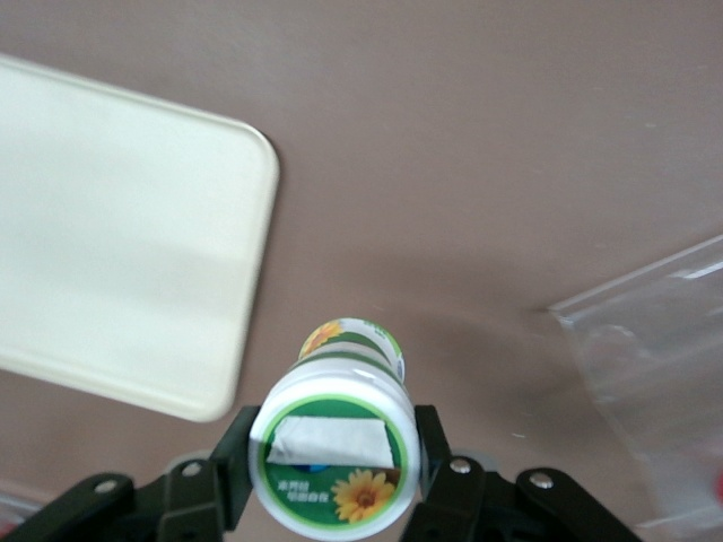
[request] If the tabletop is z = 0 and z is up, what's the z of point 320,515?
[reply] 0.244 m
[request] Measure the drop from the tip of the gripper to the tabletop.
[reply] 0.218 m
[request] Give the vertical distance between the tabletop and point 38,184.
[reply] 0.000 m
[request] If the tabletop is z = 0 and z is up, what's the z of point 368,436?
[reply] 0.240 m
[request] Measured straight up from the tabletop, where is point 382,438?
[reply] 0.240 m
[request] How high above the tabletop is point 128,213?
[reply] 0.000 m
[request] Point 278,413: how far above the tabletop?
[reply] 0.240 m
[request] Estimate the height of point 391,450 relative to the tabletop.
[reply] 0.240 m
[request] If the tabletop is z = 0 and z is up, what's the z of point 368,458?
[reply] 0.241 m
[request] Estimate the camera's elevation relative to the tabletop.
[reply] 0.356 m
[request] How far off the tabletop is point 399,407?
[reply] 0.237 m
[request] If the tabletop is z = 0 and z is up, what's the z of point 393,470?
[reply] 0.241 m
